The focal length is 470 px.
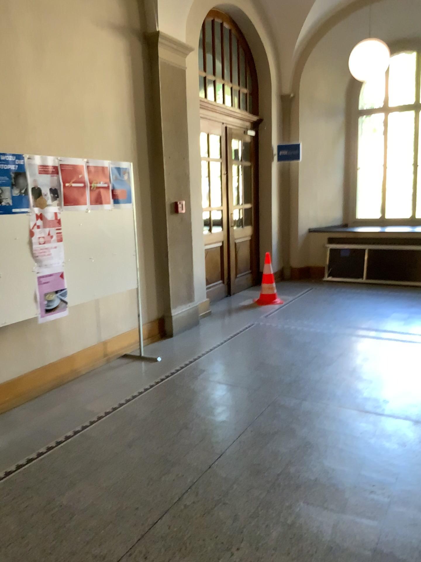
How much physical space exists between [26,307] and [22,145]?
1.28 m

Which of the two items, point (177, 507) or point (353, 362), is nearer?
point (177, 507)

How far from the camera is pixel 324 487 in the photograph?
2.58 meters

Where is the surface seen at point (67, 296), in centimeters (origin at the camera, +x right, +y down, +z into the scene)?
(-116, 18, 384)

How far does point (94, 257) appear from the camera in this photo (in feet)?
13.5

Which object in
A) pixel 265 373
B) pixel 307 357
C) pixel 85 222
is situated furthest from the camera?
pixel 307 357

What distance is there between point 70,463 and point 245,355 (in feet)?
7.30

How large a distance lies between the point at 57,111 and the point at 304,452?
329 cm

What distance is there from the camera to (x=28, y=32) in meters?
3.67

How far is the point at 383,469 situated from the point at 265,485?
72cm

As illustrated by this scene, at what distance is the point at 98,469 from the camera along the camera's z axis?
2.81 meters

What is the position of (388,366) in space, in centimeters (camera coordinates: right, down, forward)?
(165, 85, 434)

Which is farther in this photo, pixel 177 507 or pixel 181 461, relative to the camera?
pixel 181 461

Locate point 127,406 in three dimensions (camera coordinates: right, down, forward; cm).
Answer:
(-65, 103, 368)

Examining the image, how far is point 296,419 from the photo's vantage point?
338 centimetres

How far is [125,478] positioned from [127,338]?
234 cm

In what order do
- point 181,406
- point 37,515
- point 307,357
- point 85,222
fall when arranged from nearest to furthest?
1. point 37,515
2. point 181,406
3. point 85,222
4. point 307,357

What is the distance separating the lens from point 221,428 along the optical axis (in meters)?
3.29

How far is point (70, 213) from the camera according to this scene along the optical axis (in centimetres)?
382

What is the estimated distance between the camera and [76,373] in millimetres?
4328

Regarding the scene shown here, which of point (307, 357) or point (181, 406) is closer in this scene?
point (181, 406)

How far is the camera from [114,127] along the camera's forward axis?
4637 millimetres

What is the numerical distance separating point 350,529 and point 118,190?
3.27m
